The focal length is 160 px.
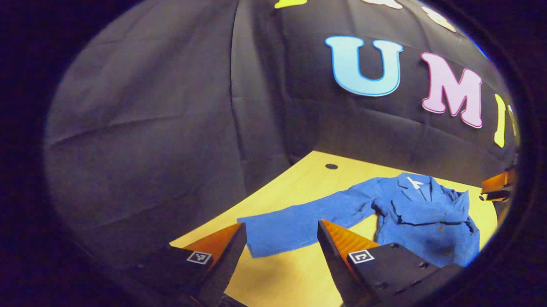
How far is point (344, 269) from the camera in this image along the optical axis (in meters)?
0.058

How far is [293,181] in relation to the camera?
18.82 inches

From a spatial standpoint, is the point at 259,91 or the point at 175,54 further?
the point at 259,91

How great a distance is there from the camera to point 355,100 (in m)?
0.530

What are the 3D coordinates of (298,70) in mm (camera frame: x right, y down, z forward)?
(105, -413, 600)

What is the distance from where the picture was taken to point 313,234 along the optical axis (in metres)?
0.270

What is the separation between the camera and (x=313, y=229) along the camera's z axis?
0.932ft

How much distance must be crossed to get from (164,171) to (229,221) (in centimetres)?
38.6

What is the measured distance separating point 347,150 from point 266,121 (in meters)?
0.410

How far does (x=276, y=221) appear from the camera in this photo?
0.310 meters

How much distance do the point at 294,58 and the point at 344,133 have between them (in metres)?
0.438

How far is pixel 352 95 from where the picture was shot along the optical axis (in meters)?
0.524

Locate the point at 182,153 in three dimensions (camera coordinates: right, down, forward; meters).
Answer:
(-0.358, -0.003, 0.551)

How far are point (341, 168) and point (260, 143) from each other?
41.2 cm

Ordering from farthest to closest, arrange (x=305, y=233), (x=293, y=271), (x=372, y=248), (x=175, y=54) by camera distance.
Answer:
1. (x=175, y=54)
2. (x=305, y=233)
3. (x=293, y=271)
4. (x=372, y=248)

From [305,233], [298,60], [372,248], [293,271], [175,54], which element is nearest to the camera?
[372,248]

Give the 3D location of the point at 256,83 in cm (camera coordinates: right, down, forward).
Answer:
(-8.2, -36.9, 66.7)

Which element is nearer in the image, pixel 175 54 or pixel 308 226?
pixel 308 226

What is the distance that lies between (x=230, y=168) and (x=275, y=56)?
0.635 m

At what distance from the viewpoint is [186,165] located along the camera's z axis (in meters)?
0.570

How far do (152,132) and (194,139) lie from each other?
0.179 m

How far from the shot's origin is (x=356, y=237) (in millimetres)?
92

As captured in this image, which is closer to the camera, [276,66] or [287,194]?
[287,194]
